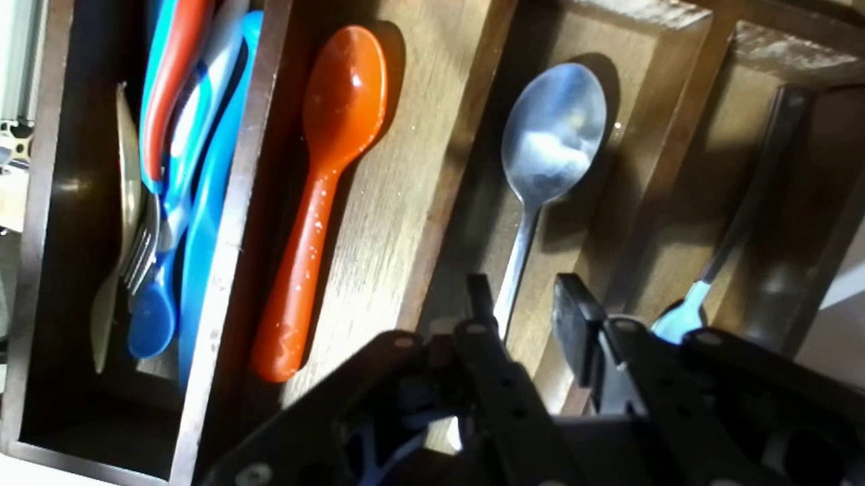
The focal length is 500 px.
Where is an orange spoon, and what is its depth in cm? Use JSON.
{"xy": [344, 101], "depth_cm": 20.0}
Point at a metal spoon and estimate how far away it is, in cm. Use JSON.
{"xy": [554, 128], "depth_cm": 19.9}
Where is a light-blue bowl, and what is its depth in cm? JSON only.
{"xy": [684, 312], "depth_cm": 22.5}
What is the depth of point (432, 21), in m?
0.202
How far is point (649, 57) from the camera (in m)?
0.206
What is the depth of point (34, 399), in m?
0.201
